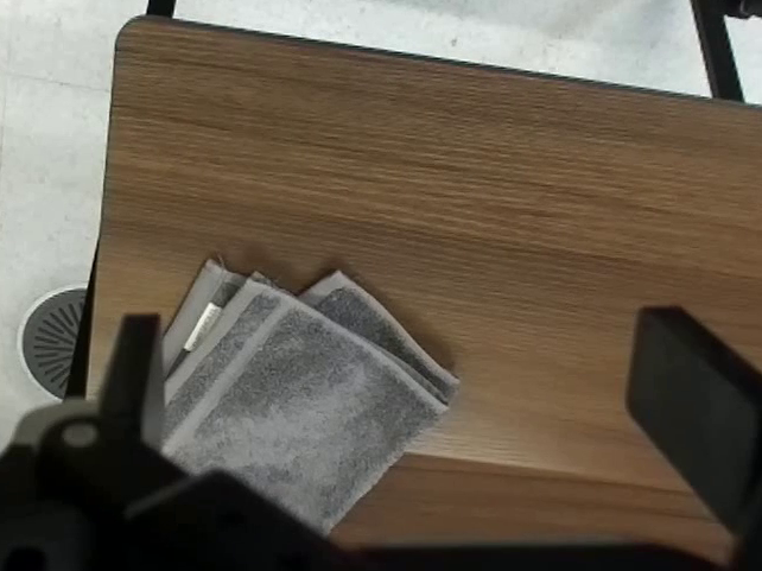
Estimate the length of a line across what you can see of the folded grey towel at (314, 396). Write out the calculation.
True size ~ 19.9 cm
Edge pixels: (172, 325), (410, 444)
Size in pixels = sqrt((410 - 172)**2 + (444 - 325)**2) = 266 px
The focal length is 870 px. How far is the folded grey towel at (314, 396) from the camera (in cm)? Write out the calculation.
Distance from the camera = focal length * true size / size in pixels = 870 * 19.9 / 266 = 65.1 cm
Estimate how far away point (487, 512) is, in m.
0.68
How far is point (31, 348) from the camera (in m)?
1.41
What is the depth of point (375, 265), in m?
0.58
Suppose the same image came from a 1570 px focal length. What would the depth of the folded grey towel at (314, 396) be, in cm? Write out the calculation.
Distance from the camera = focal length * true size / size in pixels = 1570 * 19.9 / 266 = 117.5 cm
